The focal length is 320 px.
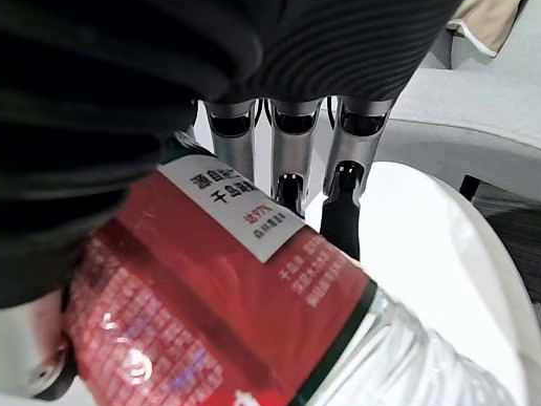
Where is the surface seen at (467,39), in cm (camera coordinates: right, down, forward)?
(31.6, -26.3, 51.5)

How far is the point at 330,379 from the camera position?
0.063m

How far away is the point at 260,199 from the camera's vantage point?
8.5 centimetres

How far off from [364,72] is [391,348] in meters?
0.061

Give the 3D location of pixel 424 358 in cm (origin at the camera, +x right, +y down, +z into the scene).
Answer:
(3.3, 3.3, 6.8)

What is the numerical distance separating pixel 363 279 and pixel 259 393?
1.33 inches

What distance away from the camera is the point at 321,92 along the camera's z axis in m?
0.079

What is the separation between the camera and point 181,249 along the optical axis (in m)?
0.071

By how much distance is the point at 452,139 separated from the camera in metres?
0.343

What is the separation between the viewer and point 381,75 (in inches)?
2.92

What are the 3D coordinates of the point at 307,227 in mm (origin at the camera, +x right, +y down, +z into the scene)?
(10, 6, 84)

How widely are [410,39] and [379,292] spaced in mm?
54

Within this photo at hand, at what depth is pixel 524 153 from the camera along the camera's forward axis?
11.74 inches

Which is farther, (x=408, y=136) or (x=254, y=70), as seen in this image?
(x=408, y=136)

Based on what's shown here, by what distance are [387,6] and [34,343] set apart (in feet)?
0.315

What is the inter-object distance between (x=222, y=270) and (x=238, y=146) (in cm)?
6.4

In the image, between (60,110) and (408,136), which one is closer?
(60,110)

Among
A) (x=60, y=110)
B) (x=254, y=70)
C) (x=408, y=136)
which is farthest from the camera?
(x=408, y=136)

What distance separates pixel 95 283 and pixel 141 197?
0.071 feet

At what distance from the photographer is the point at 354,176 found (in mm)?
131

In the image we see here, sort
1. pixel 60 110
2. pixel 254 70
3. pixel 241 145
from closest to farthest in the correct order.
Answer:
pixel 60 110, pixel 254 70, pixel 241 145

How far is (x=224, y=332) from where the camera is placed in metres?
0.064

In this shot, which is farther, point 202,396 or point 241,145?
point 241,145
